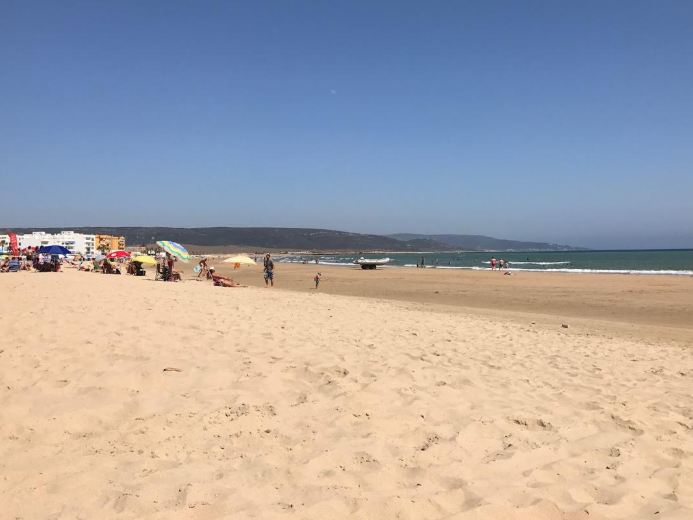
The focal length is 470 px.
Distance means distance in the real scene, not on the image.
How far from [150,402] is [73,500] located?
4.87 feet

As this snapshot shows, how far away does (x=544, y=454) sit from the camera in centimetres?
358

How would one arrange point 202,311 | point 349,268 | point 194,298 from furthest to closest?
point 349,268 > point 194,298 > point 202,311

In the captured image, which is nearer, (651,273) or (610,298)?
(610,298)

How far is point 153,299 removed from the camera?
10.4 meters

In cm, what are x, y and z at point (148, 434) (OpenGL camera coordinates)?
(-155, -137, -360)

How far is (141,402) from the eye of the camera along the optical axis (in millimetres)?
4179

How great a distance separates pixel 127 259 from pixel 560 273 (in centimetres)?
4424

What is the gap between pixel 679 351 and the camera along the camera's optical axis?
8.30 meters

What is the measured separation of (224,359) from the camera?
214 inches

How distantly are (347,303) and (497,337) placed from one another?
223 inches

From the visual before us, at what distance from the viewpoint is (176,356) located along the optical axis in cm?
546

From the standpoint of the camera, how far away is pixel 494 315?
14.3m

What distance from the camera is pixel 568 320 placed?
13.7 meters

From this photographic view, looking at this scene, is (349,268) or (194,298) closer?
(194,298)

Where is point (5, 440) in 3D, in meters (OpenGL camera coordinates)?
(-2.57, -1.36, -3.43)

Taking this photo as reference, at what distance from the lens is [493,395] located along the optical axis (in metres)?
4.85

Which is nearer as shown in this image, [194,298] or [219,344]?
[219,344]

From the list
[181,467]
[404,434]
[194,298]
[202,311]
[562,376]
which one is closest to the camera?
[181,467]

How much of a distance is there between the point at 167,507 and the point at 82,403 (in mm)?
1945

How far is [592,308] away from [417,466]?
1665 centimetres

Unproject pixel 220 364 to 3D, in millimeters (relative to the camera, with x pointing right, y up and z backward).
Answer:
(-1436, -1189, -5259)

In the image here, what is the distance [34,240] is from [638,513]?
8591 cm
